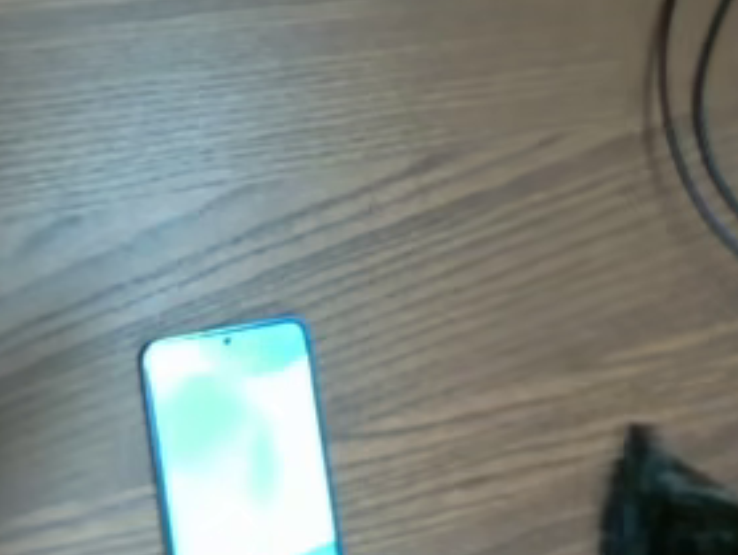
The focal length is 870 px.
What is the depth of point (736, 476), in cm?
46.8
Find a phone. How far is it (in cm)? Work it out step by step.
Location: (226, 378)
Opposite edges: (163, 510), (329, 486)
Size in pixels = sqrt((329 - 163)^2 + (510 - 486)^2) = 168 px
Real size ≈ 7.4 cm
Depth = focal length * real size / size in pixels = 870 * 7.4 / 168 = 38.3 cm
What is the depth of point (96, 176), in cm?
38.0
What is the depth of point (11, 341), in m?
0.360
